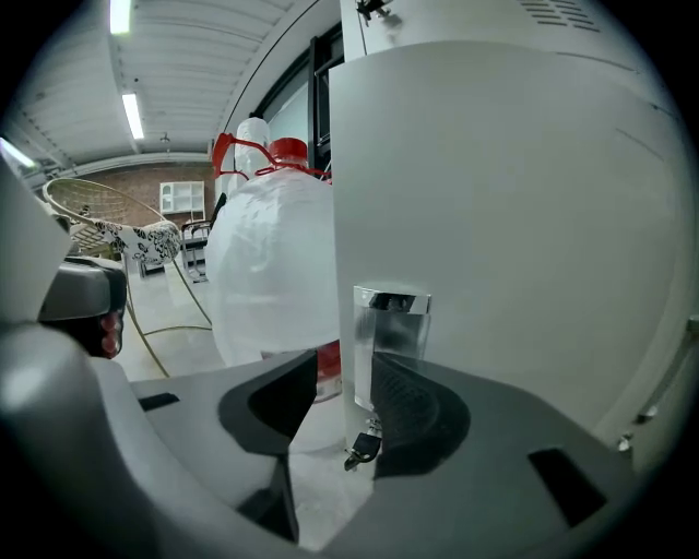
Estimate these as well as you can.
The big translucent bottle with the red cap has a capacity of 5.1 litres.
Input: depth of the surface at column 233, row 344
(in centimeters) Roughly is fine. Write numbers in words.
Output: Sixteen centimetres
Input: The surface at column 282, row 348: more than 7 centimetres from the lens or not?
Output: Yes
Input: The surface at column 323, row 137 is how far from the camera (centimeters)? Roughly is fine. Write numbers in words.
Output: One hundred seven centimetres
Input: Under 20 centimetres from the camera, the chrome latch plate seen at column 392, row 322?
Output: Yes
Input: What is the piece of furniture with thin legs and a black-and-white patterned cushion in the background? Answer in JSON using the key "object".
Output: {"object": "chair"}
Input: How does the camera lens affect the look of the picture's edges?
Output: The wide-angle lens bends the view and leaves dark, rounded corners.
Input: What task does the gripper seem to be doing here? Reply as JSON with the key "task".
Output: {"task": "opening or closing a metal cabinet door"}
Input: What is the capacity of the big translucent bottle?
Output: The bottle's capacity is 5.1 litres.
